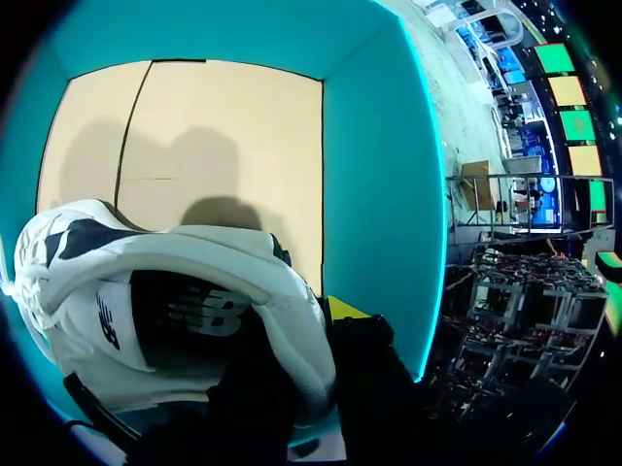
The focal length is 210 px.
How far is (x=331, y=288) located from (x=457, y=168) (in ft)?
8.67

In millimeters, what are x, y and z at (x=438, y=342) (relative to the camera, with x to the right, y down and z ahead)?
(1388, 1305, 1689)

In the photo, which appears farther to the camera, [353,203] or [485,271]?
[485,271]

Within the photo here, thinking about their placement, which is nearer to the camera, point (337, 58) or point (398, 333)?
point (398, 333)

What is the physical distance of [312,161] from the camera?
21.1 centimetres

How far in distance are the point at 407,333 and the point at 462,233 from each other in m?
2.58

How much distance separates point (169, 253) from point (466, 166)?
292.8 centimetres

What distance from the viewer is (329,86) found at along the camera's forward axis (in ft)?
0.66

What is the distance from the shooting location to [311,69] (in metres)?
0.19

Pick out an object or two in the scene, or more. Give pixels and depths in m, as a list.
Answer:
- teal wall (374,175): 0.149 m

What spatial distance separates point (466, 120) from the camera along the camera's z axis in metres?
2.40

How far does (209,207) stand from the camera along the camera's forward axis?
0.17 metres

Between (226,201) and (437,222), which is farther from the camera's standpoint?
(226,201)

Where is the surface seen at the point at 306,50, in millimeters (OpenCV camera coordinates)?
(-7, -179, 158)

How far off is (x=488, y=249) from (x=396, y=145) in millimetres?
3426

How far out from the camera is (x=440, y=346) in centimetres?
164.8

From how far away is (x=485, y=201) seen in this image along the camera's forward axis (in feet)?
6.05

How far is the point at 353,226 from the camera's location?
173 millimetres
